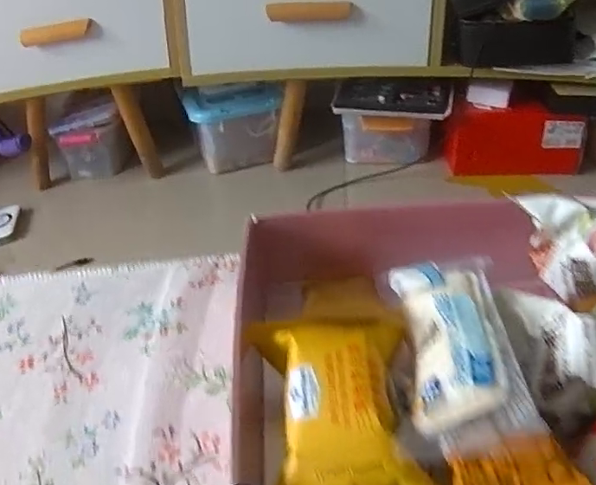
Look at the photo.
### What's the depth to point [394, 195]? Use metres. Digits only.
1.037

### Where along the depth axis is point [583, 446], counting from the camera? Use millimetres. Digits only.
232

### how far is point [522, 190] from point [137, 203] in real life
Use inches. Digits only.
25.2

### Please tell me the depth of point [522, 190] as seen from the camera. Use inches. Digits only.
40.3

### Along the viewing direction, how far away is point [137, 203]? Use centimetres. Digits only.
107.2

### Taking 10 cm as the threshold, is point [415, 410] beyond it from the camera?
yes

